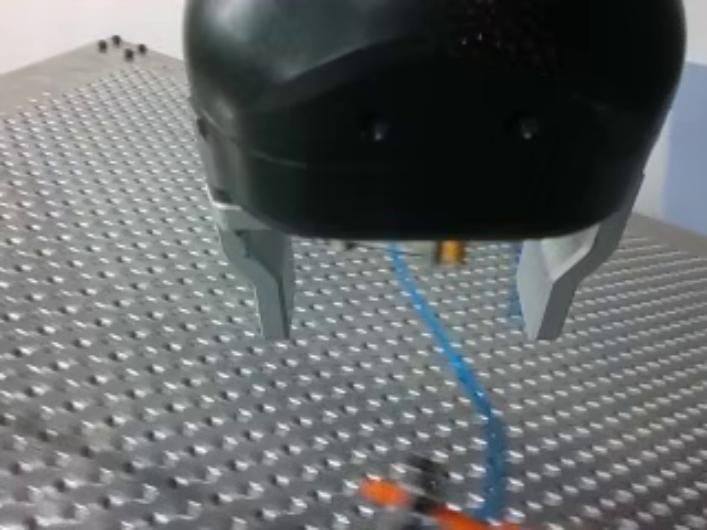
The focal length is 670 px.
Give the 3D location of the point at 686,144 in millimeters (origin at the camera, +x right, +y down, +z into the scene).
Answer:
(506, -183, 1028)

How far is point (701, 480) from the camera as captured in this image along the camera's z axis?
1.257 feet

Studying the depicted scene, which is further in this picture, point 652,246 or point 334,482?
point 652,246

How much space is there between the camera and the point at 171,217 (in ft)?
1.558

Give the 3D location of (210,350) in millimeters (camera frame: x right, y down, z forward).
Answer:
(-78, 47, 369)

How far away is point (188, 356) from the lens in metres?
0.360

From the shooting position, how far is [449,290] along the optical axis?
49.1 cm

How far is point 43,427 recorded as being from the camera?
29.8cm

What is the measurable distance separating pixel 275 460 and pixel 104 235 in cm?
20.7

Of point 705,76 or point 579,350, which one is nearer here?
point 579,350

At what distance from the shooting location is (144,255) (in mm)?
429

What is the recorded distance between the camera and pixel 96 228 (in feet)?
1.445

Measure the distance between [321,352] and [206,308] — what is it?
74 millimetres

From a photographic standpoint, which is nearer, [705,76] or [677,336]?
[677,336]

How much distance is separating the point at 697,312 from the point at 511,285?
0.175m

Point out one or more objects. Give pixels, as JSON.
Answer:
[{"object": "cable", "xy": [447, 354]}]

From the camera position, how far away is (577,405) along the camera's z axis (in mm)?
414

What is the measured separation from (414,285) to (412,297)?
1.6 cm
